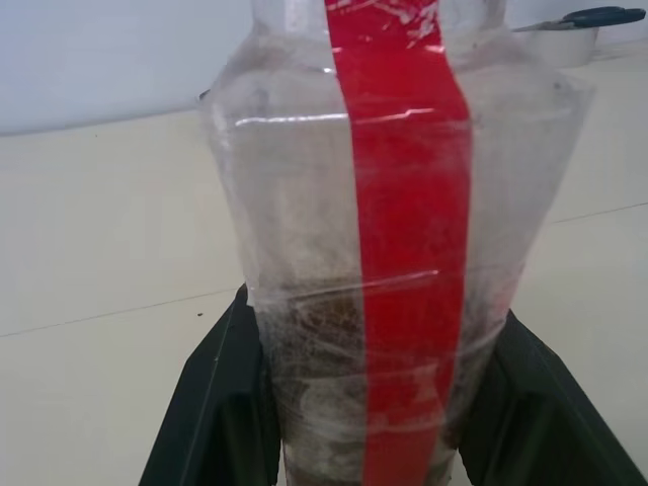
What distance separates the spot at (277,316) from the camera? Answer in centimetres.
approx. 6.3 centimetres
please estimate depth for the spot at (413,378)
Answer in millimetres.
approx. 61 millimetres
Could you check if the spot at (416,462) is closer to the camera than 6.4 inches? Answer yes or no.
yes
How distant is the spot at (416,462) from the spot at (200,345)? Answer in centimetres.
approx. 4.1 centimetres
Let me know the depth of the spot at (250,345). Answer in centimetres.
approx. 6.4 centimetres
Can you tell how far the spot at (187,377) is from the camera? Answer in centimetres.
approx. 6.1 centimetres
